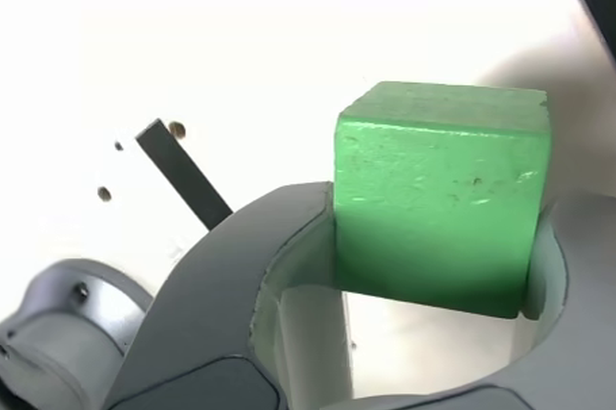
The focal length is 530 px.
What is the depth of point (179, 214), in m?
0.271
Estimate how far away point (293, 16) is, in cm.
20.8
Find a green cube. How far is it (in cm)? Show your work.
Location: (442, 198)
Edges: (334, 175), (539, 207)
Apparent span = √((539 − 334)² + (207 − 175)²) = 207 px
True span ≈ 3.8 cm
Depth = focal length × true span / apparent span = 530 × 3.8 / 207 = 9.7 cm
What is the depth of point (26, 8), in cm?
24.3
